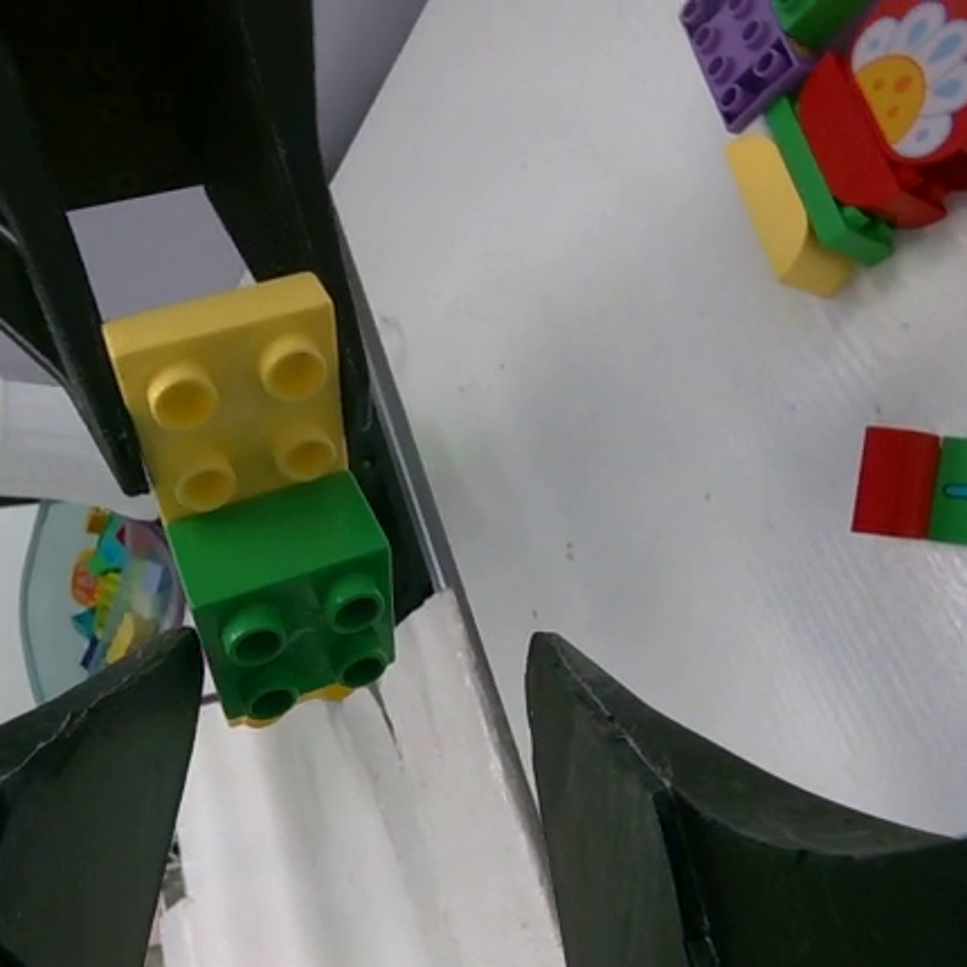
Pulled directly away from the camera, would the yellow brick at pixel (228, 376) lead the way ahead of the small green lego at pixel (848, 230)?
no
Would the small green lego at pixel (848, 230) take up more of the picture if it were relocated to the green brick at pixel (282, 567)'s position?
yes
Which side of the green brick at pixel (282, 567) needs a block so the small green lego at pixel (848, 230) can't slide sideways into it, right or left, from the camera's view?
right
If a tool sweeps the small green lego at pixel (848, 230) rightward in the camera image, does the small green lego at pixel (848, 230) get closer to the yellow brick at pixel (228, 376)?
no
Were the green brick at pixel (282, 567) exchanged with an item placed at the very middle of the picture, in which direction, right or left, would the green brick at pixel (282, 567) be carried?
right
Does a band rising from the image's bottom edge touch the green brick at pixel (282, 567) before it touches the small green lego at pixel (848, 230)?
yes
